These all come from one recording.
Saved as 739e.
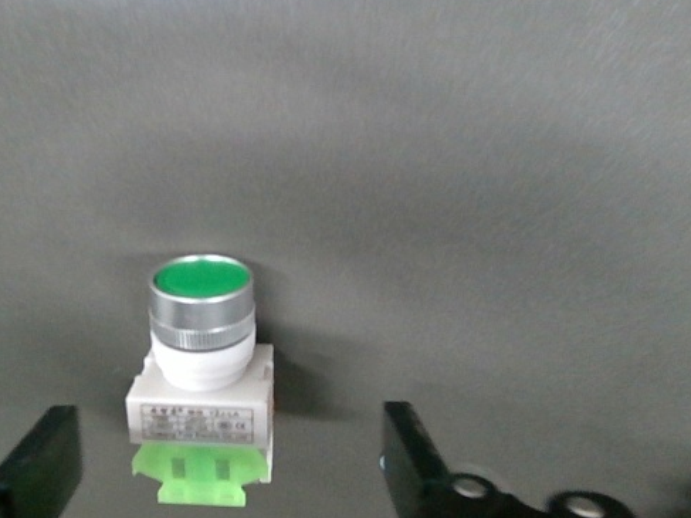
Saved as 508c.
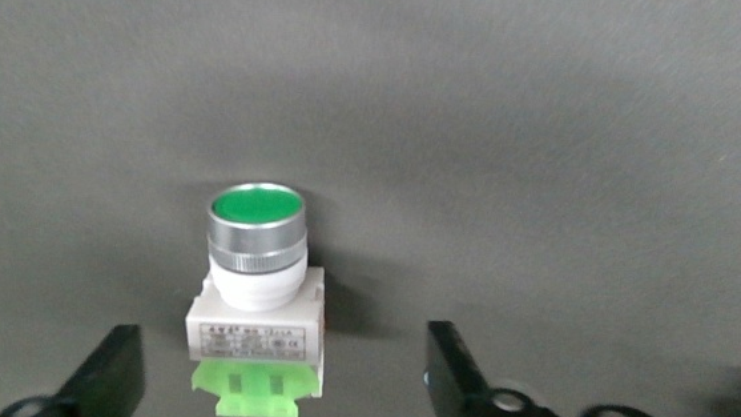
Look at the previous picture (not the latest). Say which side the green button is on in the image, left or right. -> Left
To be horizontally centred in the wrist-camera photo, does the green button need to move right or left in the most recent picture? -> Right
